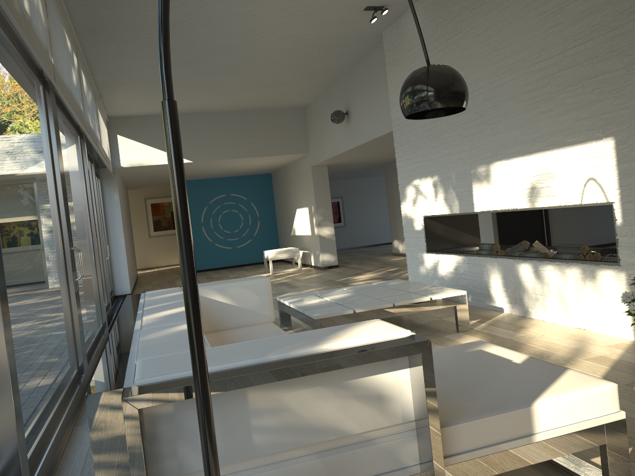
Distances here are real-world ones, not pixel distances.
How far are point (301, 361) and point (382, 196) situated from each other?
47.3 ft

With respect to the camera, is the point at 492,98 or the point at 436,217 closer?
the point at 492,98

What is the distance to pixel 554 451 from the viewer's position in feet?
5.42

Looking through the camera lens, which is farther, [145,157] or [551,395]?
[145,157]

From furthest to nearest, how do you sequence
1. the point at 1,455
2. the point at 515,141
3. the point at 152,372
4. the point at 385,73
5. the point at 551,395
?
1. the point at 385,73
2. the point at 515,141
3. the point at 1,455
4. the point at 551,395
5. the point at 152,372

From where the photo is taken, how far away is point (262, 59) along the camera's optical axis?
6.93 metres

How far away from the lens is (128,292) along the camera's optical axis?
9.33 meters

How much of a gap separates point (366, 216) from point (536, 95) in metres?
11.4

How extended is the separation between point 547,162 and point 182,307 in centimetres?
288

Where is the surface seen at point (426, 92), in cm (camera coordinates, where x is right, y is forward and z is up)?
(43, 216, 54)

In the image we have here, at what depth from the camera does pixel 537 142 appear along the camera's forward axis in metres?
4.10

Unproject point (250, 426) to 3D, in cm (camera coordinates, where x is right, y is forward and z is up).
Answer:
(-17, 139, -49)

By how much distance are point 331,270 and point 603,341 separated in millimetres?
6698

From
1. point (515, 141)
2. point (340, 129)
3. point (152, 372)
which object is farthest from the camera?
point (340, 129)

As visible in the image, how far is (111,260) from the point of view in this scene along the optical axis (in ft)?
30.4

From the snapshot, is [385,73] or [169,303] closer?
[169,303]

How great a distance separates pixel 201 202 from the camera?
13.1 m

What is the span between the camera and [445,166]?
539 cm

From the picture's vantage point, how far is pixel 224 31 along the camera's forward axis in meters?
5.79

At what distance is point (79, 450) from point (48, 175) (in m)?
1.72

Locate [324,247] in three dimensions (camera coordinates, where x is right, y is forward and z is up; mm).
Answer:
(122, 10339, -314)

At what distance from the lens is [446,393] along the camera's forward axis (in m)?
1.81

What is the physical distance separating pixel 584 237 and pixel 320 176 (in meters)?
4.61
